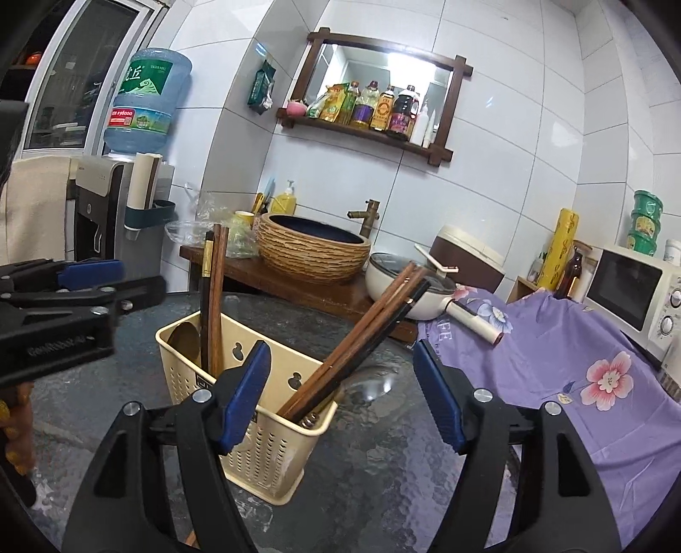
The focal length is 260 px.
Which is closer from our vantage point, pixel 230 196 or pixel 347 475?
pixel 347 475

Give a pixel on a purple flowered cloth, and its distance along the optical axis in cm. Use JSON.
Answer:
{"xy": [553, 362], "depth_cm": 53.4}

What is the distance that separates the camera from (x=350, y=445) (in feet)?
0.948

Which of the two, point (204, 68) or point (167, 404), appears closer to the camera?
point (167, 404)

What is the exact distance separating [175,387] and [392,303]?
0.187 meters

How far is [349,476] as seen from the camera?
0.241 meters

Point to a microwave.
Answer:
[634,293]

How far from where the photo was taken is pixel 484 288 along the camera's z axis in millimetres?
839

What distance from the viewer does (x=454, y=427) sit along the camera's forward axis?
68 mm

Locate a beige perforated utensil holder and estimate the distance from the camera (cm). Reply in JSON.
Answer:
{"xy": [264, 447], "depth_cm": 15.0}

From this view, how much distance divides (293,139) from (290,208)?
329mm

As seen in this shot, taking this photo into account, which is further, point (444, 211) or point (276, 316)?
point (444, 211)

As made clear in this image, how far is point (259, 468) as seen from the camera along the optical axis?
0.546ft

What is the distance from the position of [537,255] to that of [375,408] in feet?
3.621

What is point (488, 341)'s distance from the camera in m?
0.586

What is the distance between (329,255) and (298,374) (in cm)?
54.7

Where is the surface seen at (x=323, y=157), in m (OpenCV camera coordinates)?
(-0.073, -0.511, 1.062)

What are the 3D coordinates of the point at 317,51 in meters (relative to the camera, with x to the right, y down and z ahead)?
(-0.109, -1.054, 0.899)

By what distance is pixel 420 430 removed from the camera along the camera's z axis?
1.116ft

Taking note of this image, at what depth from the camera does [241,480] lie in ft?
0.614
